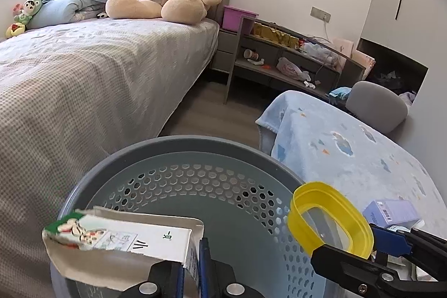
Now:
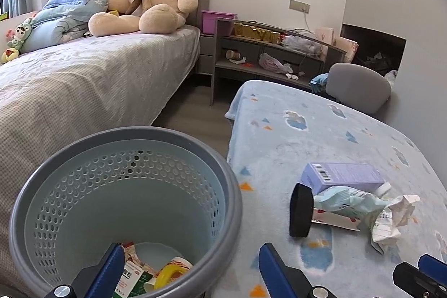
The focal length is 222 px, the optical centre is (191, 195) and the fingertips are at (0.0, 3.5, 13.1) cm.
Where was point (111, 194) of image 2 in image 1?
[160, 211]
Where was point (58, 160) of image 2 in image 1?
[109, 170]
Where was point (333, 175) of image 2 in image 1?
[391, 214]
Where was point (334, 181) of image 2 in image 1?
[393, 220]
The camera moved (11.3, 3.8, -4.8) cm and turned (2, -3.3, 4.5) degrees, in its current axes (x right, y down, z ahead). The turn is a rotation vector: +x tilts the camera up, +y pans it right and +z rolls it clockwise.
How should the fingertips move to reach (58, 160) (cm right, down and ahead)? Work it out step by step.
Same point in image 1: (109, 170)
Lens distortion: too large to triangulate
Depth ≈ 26.7 cm
Right of the camera ≈ -18.6 cm
Down from the camera ≈ -4.9 cm
From the fingertips = (right, down, depth) - fingertips = (-18.6, -4.9, 26.7) - (0.0, 3.5, 13.1) = (-18.6, -8.4, 13.6) cm
Is that point where the fingertips would close? no
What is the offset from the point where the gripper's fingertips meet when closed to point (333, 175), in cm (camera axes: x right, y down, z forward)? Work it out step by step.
Same point in image 1: (391, 214)
Lens distortion: too large to triangulate
Depth ≈ 25.3 cm
Right of the camera ≈ 19.0 cm
Down from the camera ≈ -2.7 cm
From the fingertips = (right, down, depth) - fingertips = (19.0, -2.7, 25.3) - (0.0, 3.5, 13.1) = (19.0, -6.2, 12.2) cm
Is that point where the fingertips would close? no
